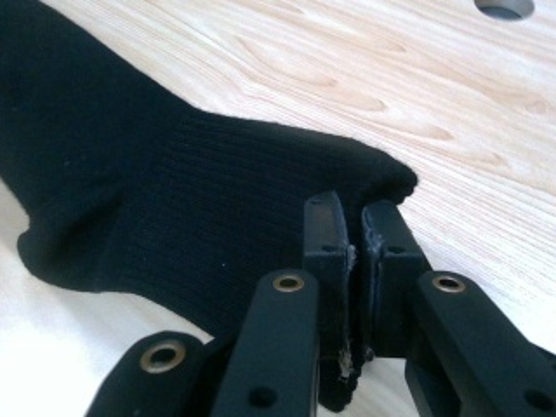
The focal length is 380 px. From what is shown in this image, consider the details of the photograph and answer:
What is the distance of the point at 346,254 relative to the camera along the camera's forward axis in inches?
3.04

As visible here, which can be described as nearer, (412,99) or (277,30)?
(412,99)

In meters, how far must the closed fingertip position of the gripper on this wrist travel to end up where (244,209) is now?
0.043

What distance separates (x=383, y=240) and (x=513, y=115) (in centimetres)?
22.9

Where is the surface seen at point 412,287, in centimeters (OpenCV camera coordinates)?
(2.6, 1.6, 7.2)

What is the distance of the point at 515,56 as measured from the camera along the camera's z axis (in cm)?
27.4

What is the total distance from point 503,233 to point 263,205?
150 millimetres

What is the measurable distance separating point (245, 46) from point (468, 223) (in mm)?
218

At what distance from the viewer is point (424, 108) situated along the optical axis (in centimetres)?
25.6

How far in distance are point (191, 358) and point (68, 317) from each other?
0.582ft

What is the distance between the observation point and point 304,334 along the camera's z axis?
2.31 inches

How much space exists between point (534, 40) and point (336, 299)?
31.7 centimetres

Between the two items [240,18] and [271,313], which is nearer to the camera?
[271,313]

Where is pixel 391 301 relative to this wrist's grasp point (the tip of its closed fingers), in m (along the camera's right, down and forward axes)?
(0.005, 0.013, -0.035)

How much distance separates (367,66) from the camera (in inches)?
11.15

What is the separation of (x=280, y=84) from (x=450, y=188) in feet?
0.471

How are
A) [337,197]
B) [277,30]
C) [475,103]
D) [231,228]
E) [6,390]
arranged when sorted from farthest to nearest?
1. [277,30]
2. [475,103]
3. [6,390]
4. [231,228]
5. [337,197]

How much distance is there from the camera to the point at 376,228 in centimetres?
8.4

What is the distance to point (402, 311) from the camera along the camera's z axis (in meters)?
0.076

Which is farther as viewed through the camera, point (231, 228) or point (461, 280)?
point (231, 228)

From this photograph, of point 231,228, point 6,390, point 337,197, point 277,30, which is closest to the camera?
point 337,197

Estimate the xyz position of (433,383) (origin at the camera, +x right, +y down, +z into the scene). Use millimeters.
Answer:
(28, 32, 66)

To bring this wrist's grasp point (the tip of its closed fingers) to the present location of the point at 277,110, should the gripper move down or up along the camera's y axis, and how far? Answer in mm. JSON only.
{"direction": "up", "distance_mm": 76}

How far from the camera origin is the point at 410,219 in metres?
0.214

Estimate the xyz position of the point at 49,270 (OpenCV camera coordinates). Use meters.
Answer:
(-0.113, 0.031, 0.197)

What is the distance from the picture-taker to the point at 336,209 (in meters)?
0.094

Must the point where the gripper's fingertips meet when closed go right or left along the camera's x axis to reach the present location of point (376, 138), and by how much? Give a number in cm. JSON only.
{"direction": "right", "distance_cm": 4.7}
